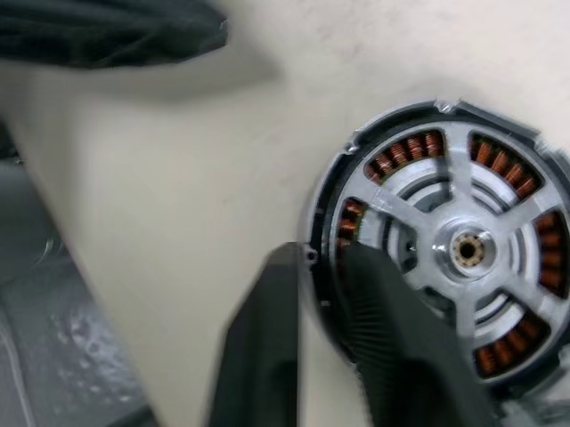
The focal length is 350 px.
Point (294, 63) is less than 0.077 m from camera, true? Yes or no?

No

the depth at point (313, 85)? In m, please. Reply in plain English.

Looking through the camera, point (313, 85) is about 0.131 m away.

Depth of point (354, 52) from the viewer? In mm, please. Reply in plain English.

From the lens, point (354, 52) is about 133 mm away.

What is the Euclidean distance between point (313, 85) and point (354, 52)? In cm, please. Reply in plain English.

Measured in 3D, the distance from point (313, 85) to point (354, 52) is 2.1 cm.

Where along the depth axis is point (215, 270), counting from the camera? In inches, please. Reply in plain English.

In this image, the depth of point (215, 270) is roughly 4.7 in.

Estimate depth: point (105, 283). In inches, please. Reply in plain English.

Looking through the camera, point (105, 283) is about 4.7 in away.

